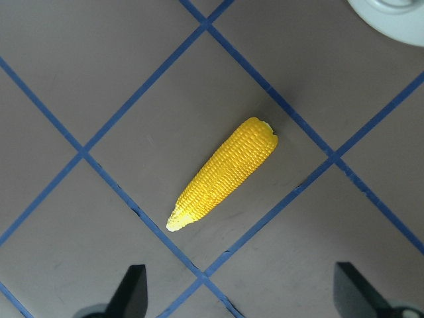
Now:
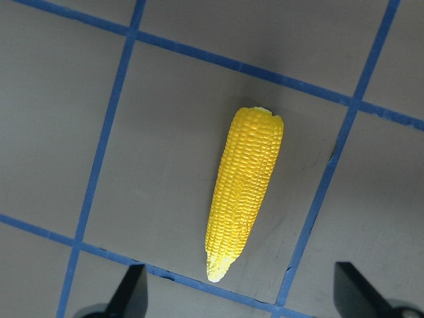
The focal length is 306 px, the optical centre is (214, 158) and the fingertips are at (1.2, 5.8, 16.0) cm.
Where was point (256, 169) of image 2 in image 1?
[241, 164]
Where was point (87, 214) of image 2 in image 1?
[102, 135]
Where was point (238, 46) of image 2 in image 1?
[274, 74]
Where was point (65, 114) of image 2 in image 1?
[127, 54]
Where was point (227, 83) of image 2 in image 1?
[253, 95]
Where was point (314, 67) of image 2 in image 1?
[319, 116]
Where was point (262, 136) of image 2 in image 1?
[258, 143]
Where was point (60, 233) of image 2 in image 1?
[75, 137]
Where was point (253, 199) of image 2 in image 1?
[228, 184]
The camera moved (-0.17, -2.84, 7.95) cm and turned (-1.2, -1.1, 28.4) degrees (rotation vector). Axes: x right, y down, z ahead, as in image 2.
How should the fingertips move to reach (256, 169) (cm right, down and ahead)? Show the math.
Same point in image 1: (241, 164)
Lens distortion: small
Corrected for the turn = (241, 164) rotated by (1.2, 1.1, -28.4) degrees = (245, 143)
Parallax in y = 143 − 169 = -26 px
Pixels from centre = 143 − 158 = -15 px
Depth = (focal length × move down − pixels from centre × move ahead) / parallax = (306 × (-2.84) − (-15) × 7.95) / (-26) = (-869.04 − (-119.25)) / (-26) = -749.79 / (-26) = 28.8 cm
Right of the camera = (x − centre x) × depth / focal length = (256 − 214) × 28.8 / 306 = 4.0 cm
Down from the camera = (y − centre y) × depth / focal length = (169 − 158) × 28.8 / 306 = 1.0 cm
Offset = (right, down, depth) − fingertips = (4.0, 1.0, 28.8) − (1.2, 5.8, 16.0) = (2.8, -4.8, 12.8) cm
Between the fingers? no
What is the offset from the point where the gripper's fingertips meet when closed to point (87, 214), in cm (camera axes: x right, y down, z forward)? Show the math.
Same point in image 1: (102, 135)
Lens distortion: small
Corrected for the turn = (102, 135) rotated by (1.2, 1.1, -28.4) degrees = (109, 183)
Parallax in y = 183 − 214 = -31 px
Pixels from centre = 183 − 158 = 25 px
Depth = (focal length × move down − pixels from centre × move ahead) / parallax = (306 × (-2.84) − 25 × 7.95) / (-31) = (-869.04 − 198.75) / (-31) = -1067.79 / (-31) = 34.4 cm
Right of the camera = (x − centre x) × depth / focal length = (87 − 214) × 34.4 / 306 = -14.3 cm
Down from the camera = (y − centre y) × depth / focal length = (214 − 158) × 34.4 / 306 = 6.3 cm
Offset = (right, down, depth) − fingertips = (-14.3, 6.3, 34.4) − (1.2, 5.8, 16.0) = (-15.5, 0.5, 18.4) cm
Between the fingers? no
